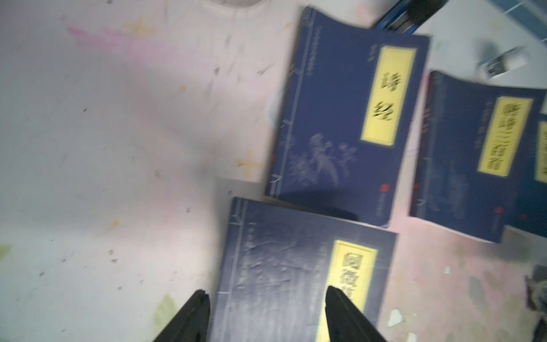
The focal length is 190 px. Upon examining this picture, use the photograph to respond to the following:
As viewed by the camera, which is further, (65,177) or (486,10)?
(486,10)

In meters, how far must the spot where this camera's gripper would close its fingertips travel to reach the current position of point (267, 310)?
0.08

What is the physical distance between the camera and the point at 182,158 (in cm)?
16.3

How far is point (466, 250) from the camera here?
255mm

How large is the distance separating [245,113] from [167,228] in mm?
116

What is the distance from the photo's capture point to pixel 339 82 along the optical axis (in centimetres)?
19.4

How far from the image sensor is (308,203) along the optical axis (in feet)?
0.60

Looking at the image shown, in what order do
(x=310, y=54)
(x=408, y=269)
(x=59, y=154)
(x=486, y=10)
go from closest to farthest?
1. (x=59, y=154)
2. (x=310, y=54)
3. (x=408, y=269)
4. (x=486, y=10)

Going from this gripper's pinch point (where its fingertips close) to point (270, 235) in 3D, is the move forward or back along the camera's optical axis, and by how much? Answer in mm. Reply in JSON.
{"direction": "forward", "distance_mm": 64}

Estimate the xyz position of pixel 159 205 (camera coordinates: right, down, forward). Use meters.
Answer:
(-0.088, 0.017, 0.156)

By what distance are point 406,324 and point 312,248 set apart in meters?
0.17

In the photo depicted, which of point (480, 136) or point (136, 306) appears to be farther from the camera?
point (480, 136)

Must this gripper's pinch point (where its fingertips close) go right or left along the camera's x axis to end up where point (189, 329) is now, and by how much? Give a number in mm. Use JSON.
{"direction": "left", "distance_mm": 28}

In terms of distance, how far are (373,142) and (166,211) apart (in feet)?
0.66

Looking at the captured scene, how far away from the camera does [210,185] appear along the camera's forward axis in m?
0.17

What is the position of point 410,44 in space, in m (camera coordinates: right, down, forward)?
(0.142, -0.128, 0.190)

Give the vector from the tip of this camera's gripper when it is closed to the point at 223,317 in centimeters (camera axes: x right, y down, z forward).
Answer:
(-3.5, 4.8, 5.5)

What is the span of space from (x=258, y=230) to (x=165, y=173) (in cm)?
8.9

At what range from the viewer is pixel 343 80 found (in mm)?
194

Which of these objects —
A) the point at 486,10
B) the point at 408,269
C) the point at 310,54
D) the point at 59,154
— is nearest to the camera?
the point at 59,154

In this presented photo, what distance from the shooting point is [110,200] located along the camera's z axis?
146 mm

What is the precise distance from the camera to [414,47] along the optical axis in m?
0.19

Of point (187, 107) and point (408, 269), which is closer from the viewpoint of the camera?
point (187, 107)

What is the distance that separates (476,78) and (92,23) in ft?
1.52

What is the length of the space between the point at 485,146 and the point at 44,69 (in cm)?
45.1

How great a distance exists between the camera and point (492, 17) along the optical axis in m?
0.30

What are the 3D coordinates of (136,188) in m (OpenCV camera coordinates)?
(-0.103, 0.004, 0.152)
